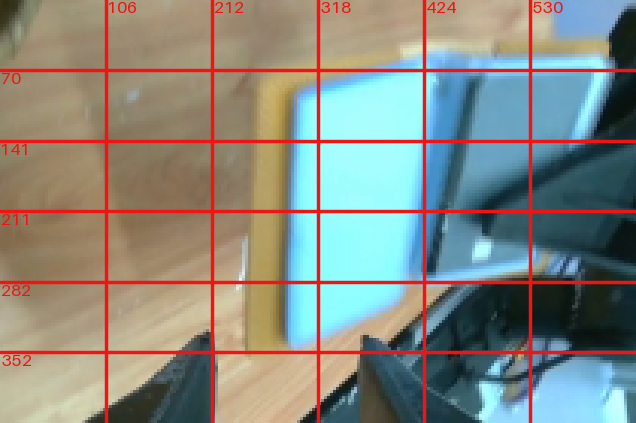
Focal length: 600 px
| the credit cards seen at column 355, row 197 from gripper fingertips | 6.6 centimeters |
